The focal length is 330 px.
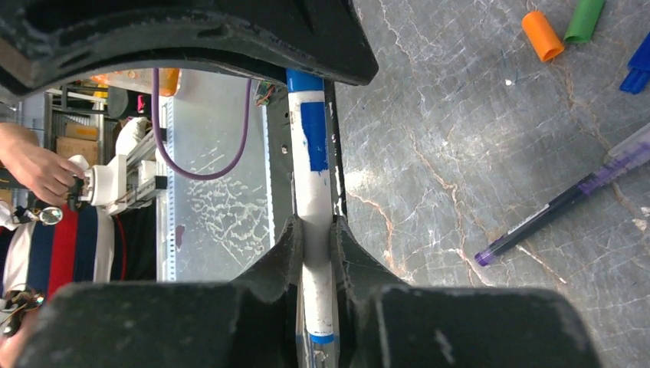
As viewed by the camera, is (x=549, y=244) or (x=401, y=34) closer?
(x=549, y=244)

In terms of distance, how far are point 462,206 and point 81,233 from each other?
97.6 cm

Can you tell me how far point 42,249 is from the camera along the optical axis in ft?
2.637

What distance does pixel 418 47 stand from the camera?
0.275m

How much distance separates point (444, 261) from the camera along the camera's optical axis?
25.0cm

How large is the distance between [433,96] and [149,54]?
219 millimetres

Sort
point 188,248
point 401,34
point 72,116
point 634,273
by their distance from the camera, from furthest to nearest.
point 72,116 → point 188,248 → point 401,34 → point 634,273

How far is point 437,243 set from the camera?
25.5 centimetres

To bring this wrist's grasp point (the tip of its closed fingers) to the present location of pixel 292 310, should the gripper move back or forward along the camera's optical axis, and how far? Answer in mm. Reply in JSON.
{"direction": "back", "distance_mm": 74}

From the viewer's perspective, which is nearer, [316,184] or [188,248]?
[316,184]

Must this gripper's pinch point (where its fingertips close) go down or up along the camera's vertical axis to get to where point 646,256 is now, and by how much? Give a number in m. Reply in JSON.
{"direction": "down", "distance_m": 0.020}

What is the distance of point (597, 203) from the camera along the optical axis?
0.186 metres

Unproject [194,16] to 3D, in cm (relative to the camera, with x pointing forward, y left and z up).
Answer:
(7.3, 2.9, 3.7)

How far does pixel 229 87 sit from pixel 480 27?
0.385m

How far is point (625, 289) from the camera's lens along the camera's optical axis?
17.5cm

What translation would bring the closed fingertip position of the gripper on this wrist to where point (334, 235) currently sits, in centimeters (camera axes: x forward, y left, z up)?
(-3.1, -0.6, -0.1)

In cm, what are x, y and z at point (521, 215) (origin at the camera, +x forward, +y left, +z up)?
(21.3, -12.9, -2.0)

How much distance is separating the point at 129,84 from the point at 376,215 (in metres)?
0.570

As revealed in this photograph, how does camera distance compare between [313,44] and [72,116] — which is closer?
[313,44]

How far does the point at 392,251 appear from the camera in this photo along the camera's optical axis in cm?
28.6

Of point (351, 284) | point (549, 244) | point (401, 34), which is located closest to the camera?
point (351, 284)

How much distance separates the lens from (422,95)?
0.271 metres

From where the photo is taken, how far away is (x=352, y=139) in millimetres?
326

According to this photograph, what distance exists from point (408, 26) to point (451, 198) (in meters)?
0.153

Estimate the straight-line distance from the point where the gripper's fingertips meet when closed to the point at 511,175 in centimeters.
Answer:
14.6

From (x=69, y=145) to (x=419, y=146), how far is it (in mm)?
3574

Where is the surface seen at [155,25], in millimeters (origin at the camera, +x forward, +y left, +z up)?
(69, 35, 33)
